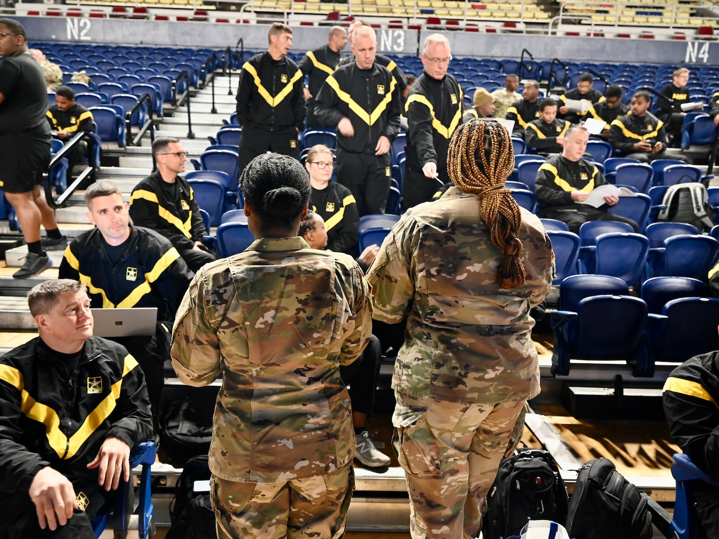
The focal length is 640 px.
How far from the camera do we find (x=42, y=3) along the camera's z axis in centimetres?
1619

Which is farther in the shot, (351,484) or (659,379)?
(659,379)

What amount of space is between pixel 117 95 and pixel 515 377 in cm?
814

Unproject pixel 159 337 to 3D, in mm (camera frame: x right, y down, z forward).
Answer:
(-986, 335, 3116)

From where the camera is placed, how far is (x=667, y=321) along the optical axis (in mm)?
3742

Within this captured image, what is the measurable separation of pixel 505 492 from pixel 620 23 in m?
17.5

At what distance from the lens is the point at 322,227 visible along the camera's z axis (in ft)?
9.36

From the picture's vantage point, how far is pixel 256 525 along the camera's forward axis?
69.7 inches

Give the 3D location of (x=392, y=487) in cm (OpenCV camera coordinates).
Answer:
(15, 100, 294)

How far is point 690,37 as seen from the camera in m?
16.3

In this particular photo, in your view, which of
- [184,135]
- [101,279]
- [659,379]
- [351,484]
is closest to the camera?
[351,484]

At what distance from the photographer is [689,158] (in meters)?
8.77

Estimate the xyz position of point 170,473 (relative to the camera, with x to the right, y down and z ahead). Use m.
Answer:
(-0.86, 0.93, 2.89)

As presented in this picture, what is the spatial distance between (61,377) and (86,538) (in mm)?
574

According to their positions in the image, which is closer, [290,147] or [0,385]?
[0,385]

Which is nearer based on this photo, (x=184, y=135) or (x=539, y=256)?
(x=539, y=256)

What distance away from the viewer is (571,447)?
3397 millimetres

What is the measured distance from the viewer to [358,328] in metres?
1.85

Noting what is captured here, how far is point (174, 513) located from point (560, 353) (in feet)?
7.43

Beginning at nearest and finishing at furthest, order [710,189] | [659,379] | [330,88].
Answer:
1. [659,379]
2. [330,88]
3. [710,189]

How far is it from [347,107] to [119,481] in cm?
344

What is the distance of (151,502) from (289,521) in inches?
42.8

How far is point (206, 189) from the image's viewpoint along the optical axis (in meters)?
5.27
